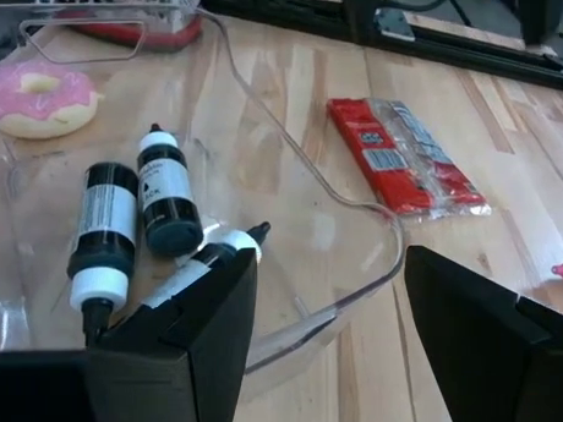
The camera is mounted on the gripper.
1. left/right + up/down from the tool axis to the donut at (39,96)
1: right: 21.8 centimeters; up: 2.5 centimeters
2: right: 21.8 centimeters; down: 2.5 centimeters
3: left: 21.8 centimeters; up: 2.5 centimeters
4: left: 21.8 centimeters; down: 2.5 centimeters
3
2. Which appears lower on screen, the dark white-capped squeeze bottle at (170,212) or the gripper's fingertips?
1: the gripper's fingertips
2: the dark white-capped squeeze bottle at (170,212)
1
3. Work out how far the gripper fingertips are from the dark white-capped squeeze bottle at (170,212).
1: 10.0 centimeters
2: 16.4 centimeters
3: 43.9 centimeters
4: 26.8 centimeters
2
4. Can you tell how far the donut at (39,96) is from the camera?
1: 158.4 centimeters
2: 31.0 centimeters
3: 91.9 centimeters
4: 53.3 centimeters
2
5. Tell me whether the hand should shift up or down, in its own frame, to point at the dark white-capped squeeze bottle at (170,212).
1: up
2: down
2
